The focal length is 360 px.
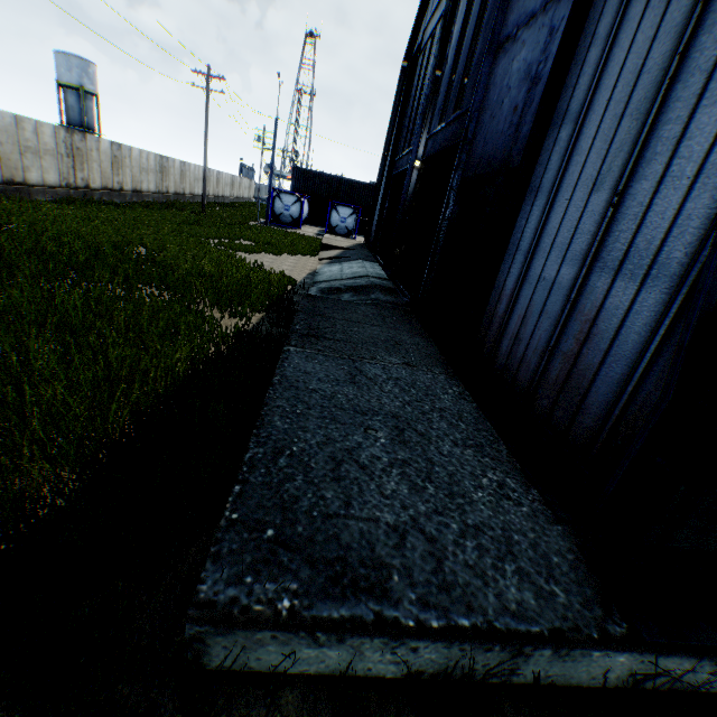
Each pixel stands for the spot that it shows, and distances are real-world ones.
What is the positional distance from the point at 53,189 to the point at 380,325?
20.9m

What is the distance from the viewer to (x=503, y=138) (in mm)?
6891

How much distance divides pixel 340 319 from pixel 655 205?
5701mm

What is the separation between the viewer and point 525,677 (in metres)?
2.55

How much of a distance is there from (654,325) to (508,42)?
7.56 metres

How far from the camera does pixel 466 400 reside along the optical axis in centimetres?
553

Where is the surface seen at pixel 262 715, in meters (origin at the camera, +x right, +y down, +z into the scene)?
(-0.61, 2.26, 2.28)

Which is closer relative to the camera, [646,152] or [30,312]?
[646,152]

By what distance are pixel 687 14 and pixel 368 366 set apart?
518cm

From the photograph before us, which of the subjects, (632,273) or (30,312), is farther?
(30,312)

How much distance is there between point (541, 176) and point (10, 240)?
12160mm

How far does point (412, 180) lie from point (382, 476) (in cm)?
2642

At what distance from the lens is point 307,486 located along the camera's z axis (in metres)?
3.21

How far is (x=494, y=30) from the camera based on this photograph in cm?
786

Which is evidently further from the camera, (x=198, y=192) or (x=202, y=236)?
(x=198, y=192)

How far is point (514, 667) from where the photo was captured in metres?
2.49

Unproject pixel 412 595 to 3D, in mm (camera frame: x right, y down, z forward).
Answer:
(376, 1641, 2482)

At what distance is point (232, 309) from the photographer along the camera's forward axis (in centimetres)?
858

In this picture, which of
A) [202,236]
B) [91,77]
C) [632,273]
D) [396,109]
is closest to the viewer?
[632,273]

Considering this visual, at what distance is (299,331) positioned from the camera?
6863mm

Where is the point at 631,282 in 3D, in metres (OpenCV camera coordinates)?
(2.68, -0.74, 3.53)

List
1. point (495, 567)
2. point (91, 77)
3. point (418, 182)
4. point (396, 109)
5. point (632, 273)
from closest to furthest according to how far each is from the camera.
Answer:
point (495, 567), point (632, 273), point (418, 182), point (396, 109), point (91, 77)

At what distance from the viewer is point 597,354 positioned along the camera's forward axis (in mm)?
3795
